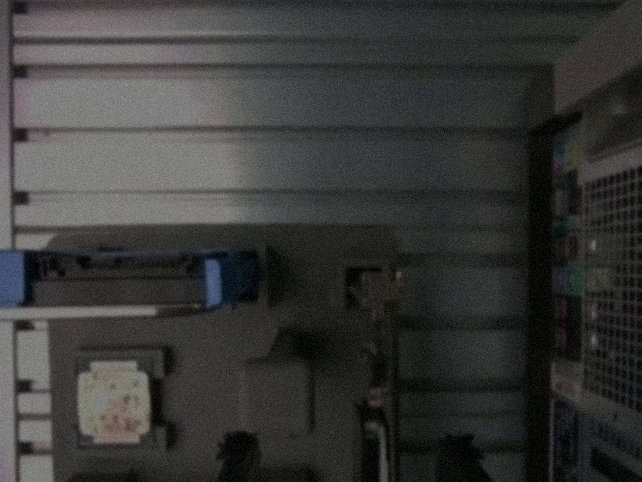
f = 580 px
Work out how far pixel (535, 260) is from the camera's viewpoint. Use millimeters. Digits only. 351
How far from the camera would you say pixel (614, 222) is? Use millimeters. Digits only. 281
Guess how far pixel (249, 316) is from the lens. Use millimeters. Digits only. 357
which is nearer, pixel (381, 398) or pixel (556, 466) pixel (381, 398)
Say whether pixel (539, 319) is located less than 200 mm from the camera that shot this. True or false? false
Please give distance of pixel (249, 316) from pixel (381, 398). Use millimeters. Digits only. 107
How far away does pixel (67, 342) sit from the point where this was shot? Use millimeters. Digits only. 355
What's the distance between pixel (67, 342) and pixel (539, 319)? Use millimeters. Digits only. 291
